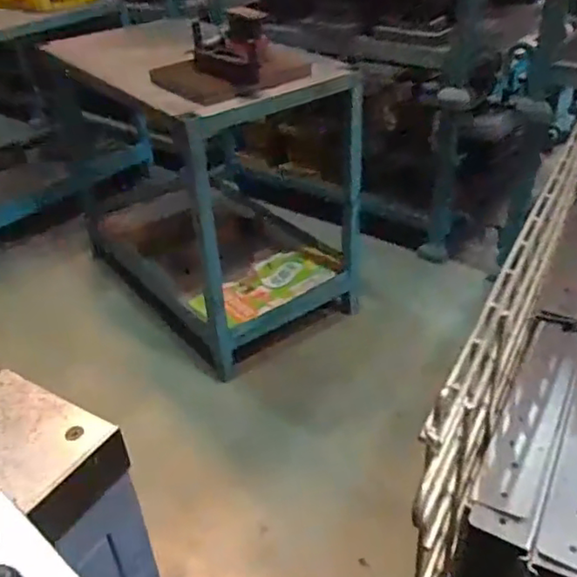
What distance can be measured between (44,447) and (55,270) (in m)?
1.857

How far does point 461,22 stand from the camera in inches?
74.31

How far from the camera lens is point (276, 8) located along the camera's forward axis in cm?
235.7

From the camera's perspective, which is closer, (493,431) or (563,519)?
(563,519)

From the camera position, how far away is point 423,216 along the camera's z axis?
2.017m

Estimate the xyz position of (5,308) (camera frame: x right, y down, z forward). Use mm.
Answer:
(-1022, 74, 2205)

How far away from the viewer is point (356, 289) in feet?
6.029

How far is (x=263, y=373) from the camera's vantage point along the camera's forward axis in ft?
5.807

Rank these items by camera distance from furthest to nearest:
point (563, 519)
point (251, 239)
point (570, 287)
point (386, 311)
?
point (251, 239) > point (386, 311) > point (570, 287) > point (563, 519)

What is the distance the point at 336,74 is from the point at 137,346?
1.200 m

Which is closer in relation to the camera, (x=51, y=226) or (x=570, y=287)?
(x=570, y=287)

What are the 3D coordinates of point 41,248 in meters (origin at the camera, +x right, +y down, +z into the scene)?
(-0.893, -0.143, 2.207)

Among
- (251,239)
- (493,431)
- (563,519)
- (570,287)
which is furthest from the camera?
(251,239)

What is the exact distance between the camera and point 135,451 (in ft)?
4.786

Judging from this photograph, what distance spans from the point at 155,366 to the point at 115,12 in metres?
1.475

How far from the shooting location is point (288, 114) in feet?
7.970

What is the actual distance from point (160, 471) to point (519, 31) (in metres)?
2.037

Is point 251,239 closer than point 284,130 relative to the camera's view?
Yes

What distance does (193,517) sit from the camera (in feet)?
4.279

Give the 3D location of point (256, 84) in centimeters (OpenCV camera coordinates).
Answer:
(-7.3, -46.9, 140.7)

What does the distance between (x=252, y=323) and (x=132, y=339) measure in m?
0.656

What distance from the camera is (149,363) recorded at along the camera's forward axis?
7.007ft

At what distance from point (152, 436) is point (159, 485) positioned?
0.199 metres
